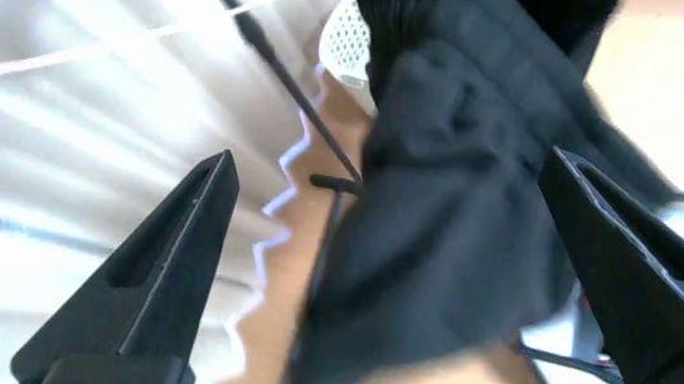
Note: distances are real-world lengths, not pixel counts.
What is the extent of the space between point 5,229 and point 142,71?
1.197 ft

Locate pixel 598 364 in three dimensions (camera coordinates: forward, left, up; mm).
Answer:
(792, -514, -345)

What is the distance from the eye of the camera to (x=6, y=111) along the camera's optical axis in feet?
2.060

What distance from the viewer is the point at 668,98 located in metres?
1.172

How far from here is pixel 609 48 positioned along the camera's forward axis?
4.206 feet

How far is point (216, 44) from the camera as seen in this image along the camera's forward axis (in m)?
0.984

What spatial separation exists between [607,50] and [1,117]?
157.0 cm

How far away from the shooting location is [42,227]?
710 millimetres

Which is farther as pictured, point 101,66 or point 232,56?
point 232,56

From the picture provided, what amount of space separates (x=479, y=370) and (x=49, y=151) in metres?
1.090

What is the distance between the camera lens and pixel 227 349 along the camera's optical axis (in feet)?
4.148

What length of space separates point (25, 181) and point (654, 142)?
4.948 ft

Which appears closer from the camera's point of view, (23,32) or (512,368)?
(23,32)

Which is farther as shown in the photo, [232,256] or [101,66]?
[232,256]

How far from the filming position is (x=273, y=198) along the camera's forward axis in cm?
136.4

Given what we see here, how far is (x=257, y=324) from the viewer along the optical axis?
53.31 inches

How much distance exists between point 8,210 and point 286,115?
2.615 ft

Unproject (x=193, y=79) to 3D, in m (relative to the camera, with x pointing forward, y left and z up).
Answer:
(0.944, 0.338, 0.258)

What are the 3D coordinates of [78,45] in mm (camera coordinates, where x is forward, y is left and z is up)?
(714, 452, 253)

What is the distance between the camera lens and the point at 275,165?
133.1 centimetres

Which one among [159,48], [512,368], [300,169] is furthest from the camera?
[300,169]

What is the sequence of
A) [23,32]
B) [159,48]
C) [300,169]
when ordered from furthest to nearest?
[300,169], [159,48], [23,32]

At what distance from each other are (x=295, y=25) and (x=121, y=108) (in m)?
0.672
